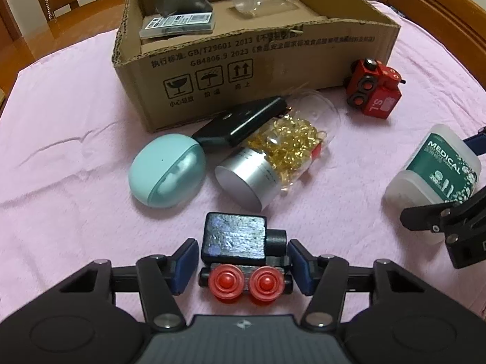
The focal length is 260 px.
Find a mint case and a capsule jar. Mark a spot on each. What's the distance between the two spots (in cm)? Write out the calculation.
Mint case: at (166, 170), depth ~ 16.8 cm
Capsule jar: at (277, 158), depth ~ 15.6 cm
Gap across the image ~ 7.2 cm
Depth gap = 16.8 - 15.6 = 1.2 cm
Distance = sqrt(gap across the image**2 + depth gap**2) = sqrt(7.2**2 + 1.2**2) = 7.3 cm
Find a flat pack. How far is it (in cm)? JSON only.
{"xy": [177, 25], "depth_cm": 25.1}
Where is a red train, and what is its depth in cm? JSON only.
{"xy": [374, 89], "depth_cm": 19.7}
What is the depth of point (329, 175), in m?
0.193
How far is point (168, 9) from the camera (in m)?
0.269
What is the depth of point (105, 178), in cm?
18.9
